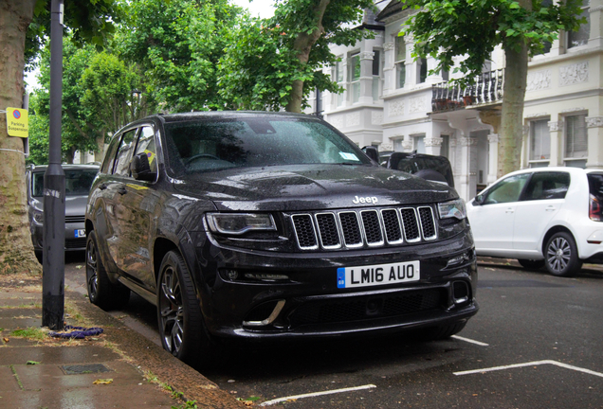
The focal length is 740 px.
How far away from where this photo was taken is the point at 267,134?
5.98 metres

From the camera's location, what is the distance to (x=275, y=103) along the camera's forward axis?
22.5m

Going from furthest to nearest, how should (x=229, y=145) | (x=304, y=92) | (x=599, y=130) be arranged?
(x=304, y=92) > (x=599, y=130) > (x=229, y=145)

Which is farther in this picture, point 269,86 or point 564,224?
point 269,86

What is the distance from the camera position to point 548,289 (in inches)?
366

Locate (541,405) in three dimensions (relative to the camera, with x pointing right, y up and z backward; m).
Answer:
(1.32, -1.11, -4.06)

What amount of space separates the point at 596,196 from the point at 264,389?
777cm

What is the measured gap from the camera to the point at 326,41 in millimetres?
23641

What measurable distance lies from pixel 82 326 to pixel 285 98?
16.7 meters

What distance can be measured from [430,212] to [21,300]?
4.52 meters

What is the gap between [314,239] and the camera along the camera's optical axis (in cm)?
446

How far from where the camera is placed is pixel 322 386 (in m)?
4.47

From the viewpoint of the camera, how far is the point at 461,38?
51.9 ft

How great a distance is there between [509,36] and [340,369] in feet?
36.8

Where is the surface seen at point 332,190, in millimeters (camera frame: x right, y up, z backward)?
(193, 86, -4629)

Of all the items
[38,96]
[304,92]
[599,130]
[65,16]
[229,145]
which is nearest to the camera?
[229,145]

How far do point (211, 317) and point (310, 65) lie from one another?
1924 cm

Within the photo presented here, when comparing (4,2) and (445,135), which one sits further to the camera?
(445,135)

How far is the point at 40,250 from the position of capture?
13.3 metres

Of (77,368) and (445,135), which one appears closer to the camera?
(77,368)

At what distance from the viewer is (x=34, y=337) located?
5.36 m

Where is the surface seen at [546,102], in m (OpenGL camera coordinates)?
(6.99, 2.91, -21.05)

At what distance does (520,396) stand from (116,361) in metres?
2.46
